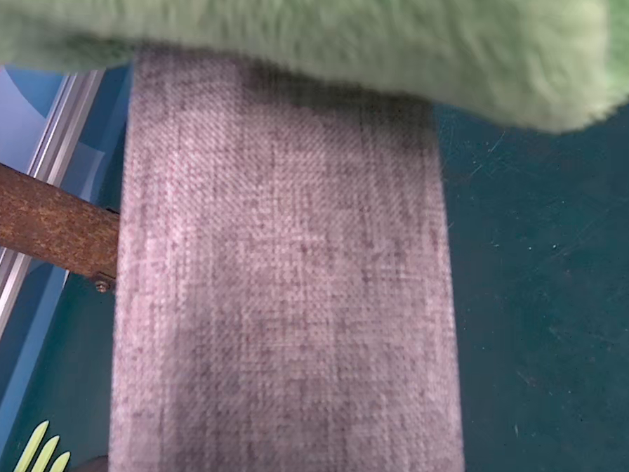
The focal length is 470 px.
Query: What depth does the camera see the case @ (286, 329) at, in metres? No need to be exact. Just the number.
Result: 0.07
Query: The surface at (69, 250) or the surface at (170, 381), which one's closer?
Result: surface at (170, 381)
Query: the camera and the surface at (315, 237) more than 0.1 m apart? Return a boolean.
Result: False
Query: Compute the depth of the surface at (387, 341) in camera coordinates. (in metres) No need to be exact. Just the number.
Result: 0.07
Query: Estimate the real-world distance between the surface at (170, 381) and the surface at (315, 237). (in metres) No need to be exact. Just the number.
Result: 0.03
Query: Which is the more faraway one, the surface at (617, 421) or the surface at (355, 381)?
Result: surface at (617, 421)
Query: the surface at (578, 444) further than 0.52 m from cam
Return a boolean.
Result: False
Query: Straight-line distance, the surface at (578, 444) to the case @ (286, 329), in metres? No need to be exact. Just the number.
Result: 0.23
